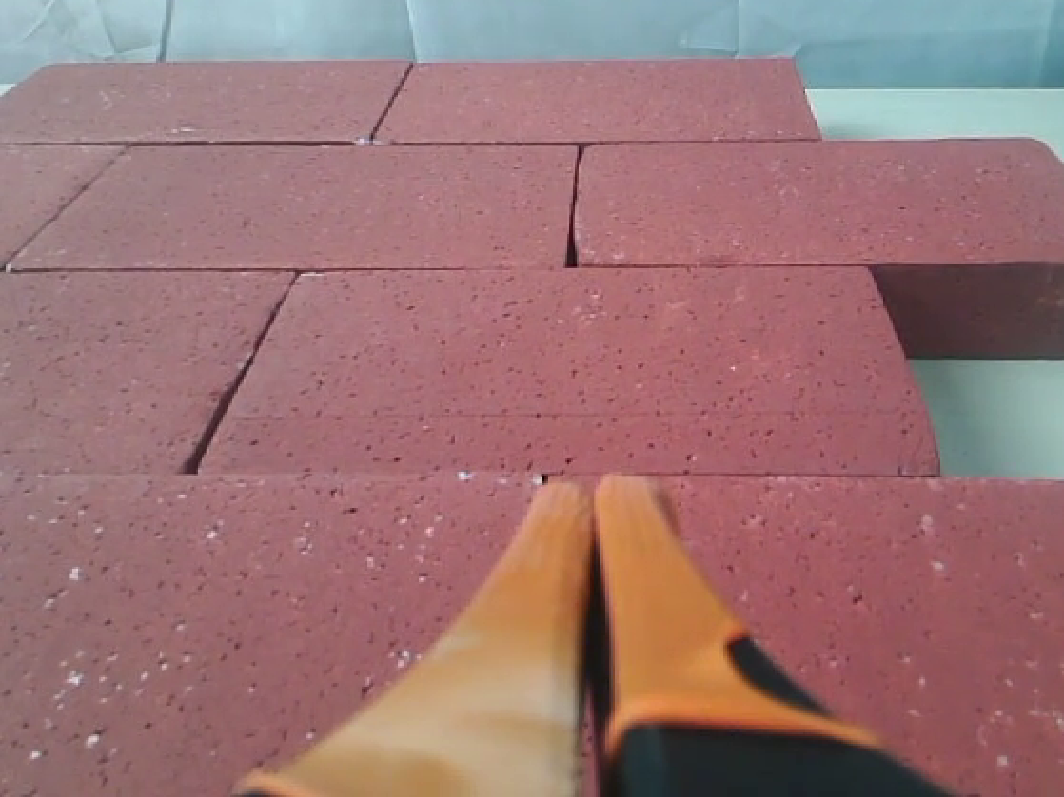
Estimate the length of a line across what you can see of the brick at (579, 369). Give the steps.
True span ≈ 23.5 cm
Edge pixels: (252, 368), (909, 372)
Apparent span = √((909 - 252)² + (372 - 368)²) = 657 px
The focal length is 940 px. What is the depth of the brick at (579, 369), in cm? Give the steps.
Distance = focal length · true span / apparent span = 940 · 23.5 / 657 = 33.6 cm
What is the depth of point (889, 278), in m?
0.391
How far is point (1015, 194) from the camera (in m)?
0.430
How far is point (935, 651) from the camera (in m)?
0.242
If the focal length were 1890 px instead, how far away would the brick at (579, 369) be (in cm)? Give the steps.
Distance = focal length · true span / apparent span = 1890 · 23.5 / 657 = 67.6 cm
